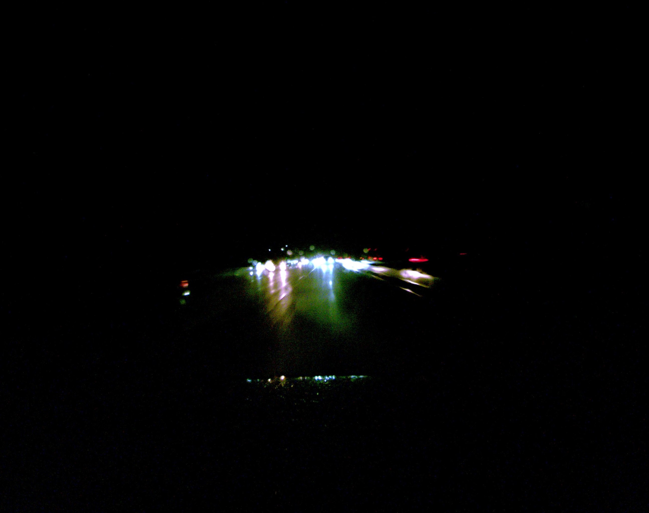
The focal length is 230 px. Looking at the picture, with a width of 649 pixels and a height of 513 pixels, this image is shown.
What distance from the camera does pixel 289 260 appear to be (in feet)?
125

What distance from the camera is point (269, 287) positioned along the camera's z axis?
13.6 meters

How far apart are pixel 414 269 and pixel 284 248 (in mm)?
25225

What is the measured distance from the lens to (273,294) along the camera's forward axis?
10.9m

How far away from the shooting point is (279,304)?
28.0 feet

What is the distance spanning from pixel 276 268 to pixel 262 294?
24284mm

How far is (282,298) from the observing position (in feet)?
31.5

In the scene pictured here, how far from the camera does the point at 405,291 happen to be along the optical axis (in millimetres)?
9479

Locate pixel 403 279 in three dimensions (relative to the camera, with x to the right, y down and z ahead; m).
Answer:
(3.45, 0.91, 10.16)

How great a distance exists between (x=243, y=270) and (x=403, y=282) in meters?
43.6

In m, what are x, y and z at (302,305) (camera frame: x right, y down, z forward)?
(-0.78, 1.59, 7.76)

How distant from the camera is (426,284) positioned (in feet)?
25.3

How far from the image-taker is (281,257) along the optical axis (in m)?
35.1

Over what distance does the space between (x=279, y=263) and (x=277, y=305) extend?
27.6 meters

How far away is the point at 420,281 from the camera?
8.26 metres

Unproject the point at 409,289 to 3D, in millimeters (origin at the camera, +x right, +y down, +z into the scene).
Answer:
(3332, 1220, 9111)
